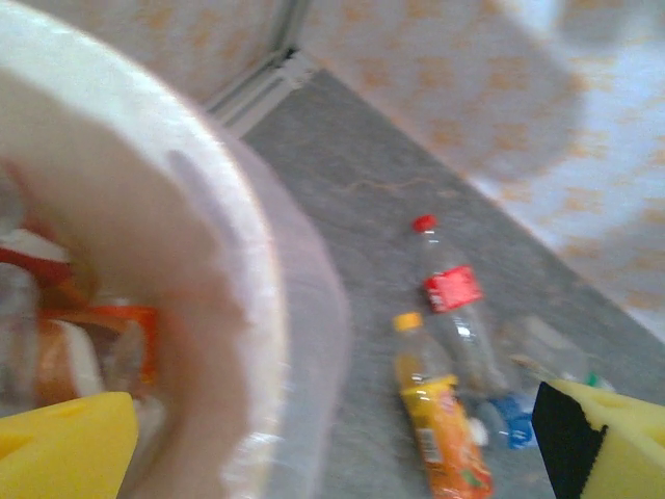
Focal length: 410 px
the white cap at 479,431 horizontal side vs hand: right
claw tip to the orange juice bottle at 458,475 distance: 40cm
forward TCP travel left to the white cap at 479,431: 26cm
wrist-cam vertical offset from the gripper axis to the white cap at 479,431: down by 32cm
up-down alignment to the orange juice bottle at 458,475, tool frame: down by 31cm
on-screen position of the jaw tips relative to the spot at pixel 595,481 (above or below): above
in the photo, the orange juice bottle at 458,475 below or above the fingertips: below
